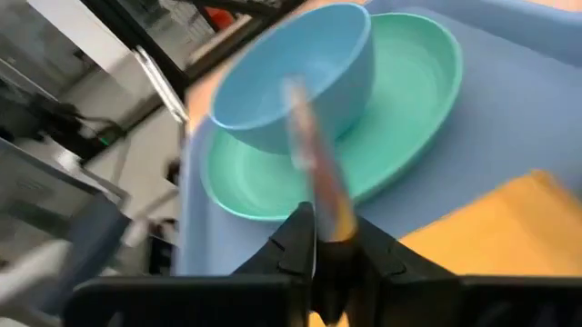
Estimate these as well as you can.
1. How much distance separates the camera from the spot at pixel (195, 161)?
33.0 centimetres.
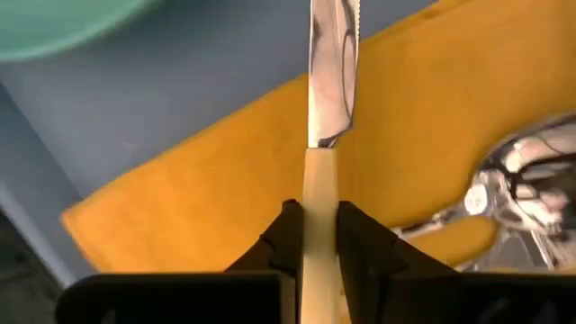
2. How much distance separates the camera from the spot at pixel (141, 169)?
12.4 centimetres.
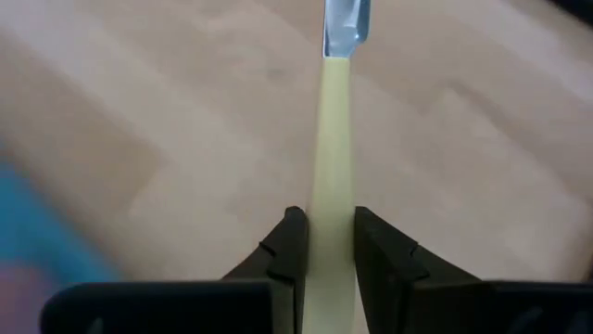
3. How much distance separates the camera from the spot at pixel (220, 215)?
20.3 centimetres.
